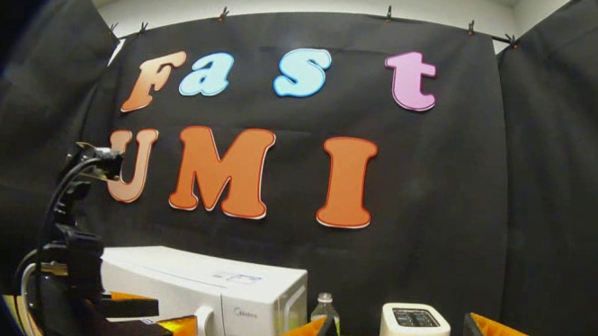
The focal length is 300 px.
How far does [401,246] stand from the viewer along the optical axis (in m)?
0.734

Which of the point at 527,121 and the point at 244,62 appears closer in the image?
the point at 527,121

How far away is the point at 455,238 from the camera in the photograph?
69.9cm

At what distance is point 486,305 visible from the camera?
0.614m

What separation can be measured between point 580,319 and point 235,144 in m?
1.100

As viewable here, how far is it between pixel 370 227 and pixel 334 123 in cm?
36.3

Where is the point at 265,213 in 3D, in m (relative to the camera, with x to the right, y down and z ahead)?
(-0.100, 0.144, 0.821)

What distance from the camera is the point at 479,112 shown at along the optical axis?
79.3cm

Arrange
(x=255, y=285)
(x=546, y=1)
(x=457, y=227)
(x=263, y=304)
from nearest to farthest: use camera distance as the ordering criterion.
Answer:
(x=263, y=304)
(x=255, y=285)
(x=457, y=227)
(x=546, y=1)

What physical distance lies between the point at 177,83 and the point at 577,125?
4.409 ft

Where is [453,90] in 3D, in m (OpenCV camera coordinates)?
(0.496, -0.313, 0.832)

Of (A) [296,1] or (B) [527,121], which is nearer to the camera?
(B) [527,121]

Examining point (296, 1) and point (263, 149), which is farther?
point (296, 1)

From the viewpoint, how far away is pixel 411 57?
2.905ft

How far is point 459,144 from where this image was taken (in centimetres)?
77.3

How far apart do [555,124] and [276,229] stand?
36.10 inches

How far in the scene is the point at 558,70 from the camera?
59.2 cm

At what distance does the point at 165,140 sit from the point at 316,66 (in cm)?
58.3

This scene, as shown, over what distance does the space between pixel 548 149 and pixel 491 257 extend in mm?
420

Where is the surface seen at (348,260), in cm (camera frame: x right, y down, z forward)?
(12.7, 29.2, 75.2)

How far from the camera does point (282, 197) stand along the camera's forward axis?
824mm

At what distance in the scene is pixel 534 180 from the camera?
2.098 feet

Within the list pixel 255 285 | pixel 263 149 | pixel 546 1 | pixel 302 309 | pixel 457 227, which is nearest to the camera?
pixel 255 285
